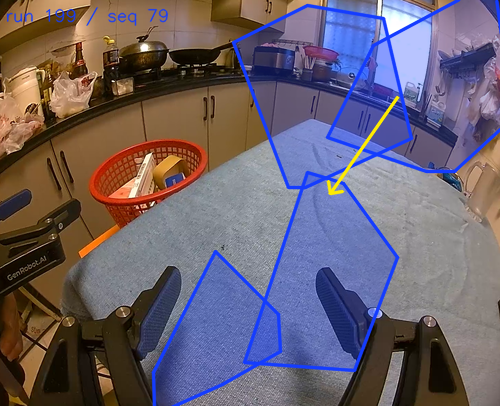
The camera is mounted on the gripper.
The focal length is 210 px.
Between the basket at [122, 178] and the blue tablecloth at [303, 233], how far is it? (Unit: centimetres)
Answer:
35.5
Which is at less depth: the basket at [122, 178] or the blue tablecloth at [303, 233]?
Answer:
blue tablecloth
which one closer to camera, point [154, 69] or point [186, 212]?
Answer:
point [186, 212]
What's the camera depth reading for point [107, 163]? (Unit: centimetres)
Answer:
32.0
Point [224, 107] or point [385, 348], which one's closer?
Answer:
point [385, 348]
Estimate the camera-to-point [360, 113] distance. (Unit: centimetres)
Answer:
123.2
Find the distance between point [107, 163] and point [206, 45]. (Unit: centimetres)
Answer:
159.2
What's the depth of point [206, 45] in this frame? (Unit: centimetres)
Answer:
133.0
